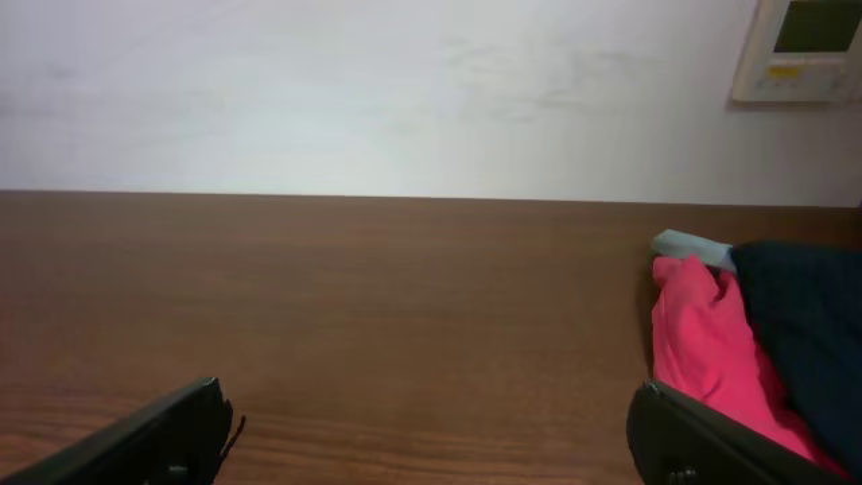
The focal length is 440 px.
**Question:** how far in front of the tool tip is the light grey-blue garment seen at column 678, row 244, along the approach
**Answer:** 32.2cm

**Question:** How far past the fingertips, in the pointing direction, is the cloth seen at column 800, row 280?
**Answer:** 22.5cm

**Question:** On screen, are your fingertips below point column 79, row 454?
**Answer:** No

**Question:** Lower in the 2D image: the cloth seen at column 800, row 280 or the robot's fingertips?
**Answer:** The robot's fingertips

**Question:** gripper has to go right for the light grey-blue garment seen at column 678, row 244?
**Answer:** Yes

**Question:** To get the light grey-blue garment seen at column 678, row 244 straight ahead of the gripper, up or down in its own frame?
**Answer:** Down

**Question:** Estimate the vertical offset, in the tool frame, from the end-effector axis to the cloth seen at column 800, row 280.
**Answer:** 9.7cm down

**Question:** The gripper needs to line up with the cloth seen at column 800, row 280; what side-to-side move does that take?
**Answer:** 29.0cm right

